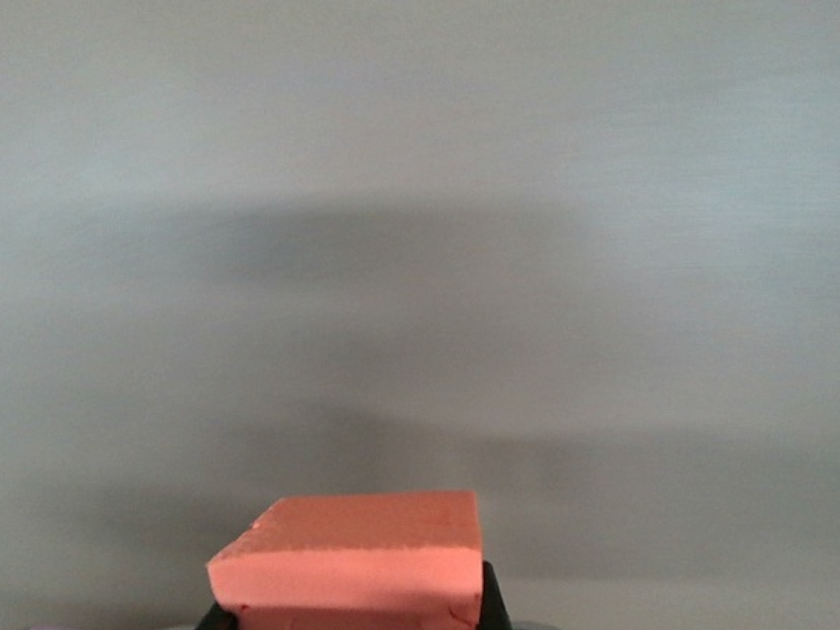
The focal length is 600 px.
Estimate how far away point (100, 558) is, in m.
0.309
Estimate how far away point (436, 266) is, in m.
0.237
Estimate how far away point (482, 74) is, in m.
0.216
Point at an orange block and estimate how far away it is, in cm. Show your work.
Pixel: (355, 592)
Edges: (238, 614), (478, 614)
Size in the image = 478 − 238 = 240 px
Actual size ≈ 5.2 cm
Distance = focal length × actual size / size in the image = 600 × 5.2 / 240 = 13.0 cm
